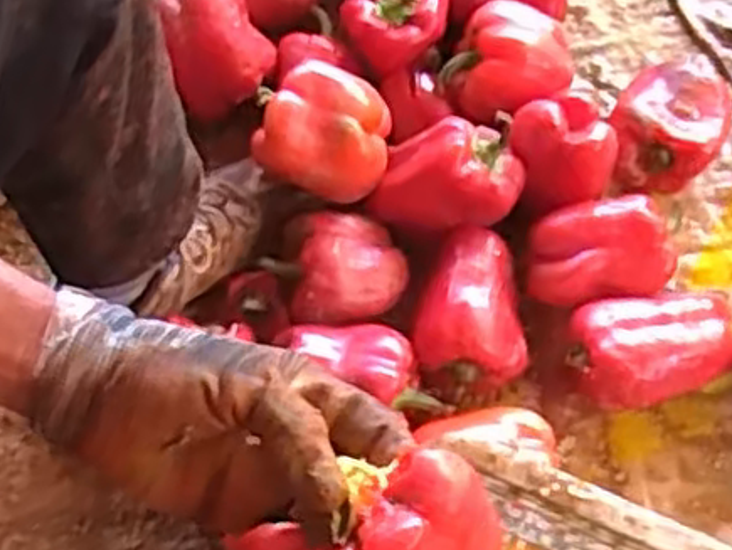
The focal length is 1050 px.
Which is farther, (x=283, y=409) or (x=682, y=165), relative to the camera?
(x=682, y=165)

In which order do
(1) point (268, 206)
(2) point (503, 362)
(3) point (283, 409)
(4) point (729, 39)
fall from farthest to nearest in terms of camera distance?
(4) point (729, 39) > (1) point (268, 206) > (2) point (503, 362) > (3) point (283, 409)

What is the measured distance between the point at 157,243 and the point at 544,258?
30.5 centimetres

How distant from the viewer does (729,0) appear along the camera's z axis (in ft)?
3.278

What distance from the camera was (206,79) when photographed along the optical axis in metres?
0.888

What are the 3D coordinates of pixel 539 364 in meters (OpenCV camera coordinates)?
(0.139, 0.072, 0.850)

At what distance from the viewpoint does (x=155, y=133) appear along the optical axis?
666 mm

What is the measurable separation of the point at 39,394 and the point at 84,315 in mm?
35

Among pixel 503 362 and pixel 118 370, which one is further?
pixel 503 362

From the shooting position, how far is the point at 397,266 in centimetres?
82.9

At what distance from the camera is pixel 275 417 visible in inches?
15.19

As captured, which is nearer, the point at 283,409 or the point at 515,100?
the point at 283,409

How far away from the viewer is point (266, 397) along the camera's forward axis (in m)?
0.388

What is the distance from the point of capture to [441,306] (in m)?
0.795

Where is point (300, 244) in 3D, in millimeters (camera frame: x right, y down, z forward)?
(-52, -24, 823)

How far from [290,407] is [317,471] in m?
0.025

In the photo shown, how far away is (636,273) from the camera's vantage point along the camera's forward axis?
814 millimetres

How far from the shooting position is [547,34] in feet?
2.861

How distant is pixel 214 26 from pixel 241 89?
5.7 centimetres

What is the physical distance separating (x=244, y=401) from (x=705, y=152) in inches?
23.27

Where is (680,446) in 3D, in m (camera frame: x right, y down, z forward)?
(0.246, 0.134, 0.832)

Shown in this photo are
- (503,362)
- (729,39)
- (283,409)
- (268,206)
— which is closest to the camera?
(283,409)

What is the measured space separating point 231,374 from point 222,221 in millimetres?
451
